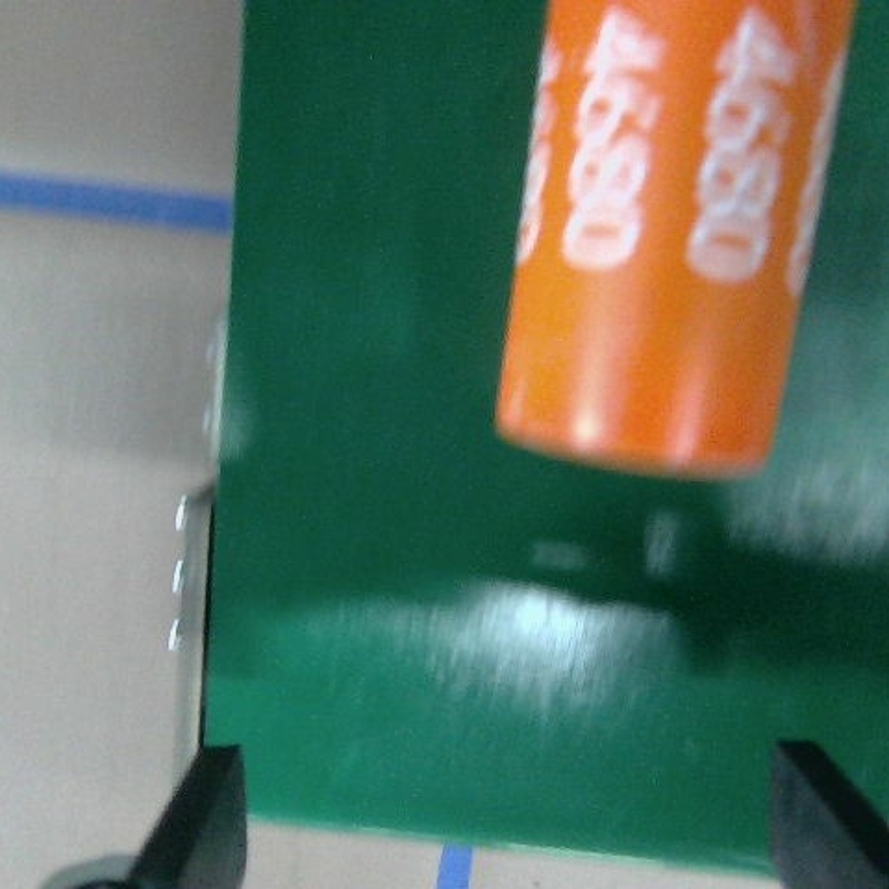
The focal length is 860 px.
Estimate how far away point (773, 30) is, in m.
0.12
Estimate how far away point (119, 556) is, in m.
0.25
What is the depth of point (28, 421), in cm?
24.4
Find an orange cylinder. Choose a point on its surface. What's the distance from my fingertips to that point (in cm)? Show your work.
Where the fingertips would meet: at (510, 755), depth ≈ 16.0 cm
Orange cylinder: at (684, 112), depth ≈ 12.2 cm
Ahead = object depth − fingertip depth = 12.2 − 16.0 = -3.8 cm
Right of the fingertips ≈ 2.2 cm
Down from the fingertips ≈ -10.6 cm
Straight-line distance = √(ahead² + right² + down²) = √((-3.8)² + 2.2² + (-10.6)²) = 11.5 cm
